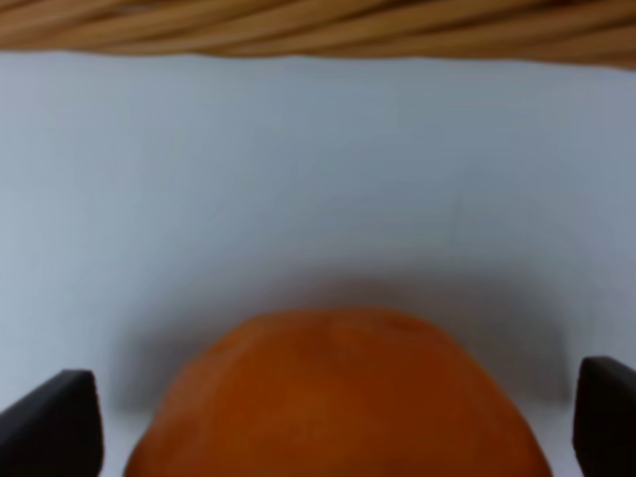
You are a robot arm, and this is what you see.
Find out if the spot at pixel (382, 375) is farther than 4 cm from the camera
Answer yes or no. yes
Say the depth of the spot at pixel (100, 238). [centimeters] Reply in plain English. The spot at pixel (100, 238) appears at a camera distance of 14 cm.
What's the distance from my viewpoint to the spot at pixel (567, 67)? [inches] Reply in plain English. The spot at pixel (567, 67) appears at a camera distance of 5 in.
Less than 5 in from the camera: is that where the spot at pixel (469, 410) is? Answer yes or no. yes
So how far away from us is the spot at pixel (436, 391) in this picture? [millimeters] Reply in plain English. Looking through the camera, the spot at pixel (436, 391) is about 96 mm away.
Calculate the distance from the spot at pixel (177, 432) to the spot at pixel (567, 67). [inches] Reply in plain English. Going straight from the spot at pixel (177, 432) to the spot at pixel (567, 67) covers 4 in.
